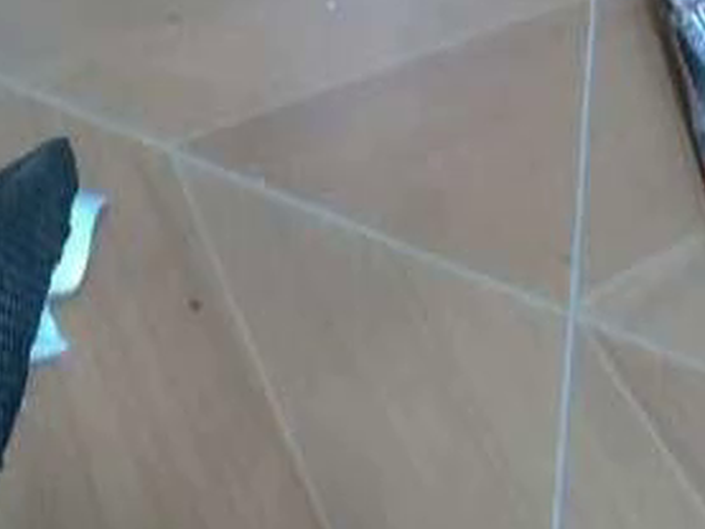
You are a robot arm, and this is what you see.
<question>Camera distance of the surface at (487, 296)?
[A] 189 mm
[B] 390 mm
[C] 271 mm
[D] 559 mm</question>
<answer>[B] 390 mm</answer>
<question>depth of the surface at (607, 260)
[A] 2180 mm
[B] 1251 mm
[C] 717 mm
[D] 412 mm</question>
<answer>[D] 412 mm</answer>
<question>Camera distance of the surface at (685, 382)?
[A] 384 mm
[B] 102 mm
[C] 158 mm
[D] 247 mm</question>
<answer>[A] 384 mm</answer>
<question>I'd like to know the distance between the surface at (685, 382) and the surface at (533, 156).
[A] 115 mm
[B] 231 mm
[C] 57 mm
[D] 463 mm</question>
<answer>[A] 115 mm</answer>
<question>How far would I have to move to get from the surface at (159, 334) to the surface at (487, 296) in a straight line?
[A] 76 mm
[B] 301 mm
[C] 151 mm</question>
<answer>[C] 151 mm</answer>
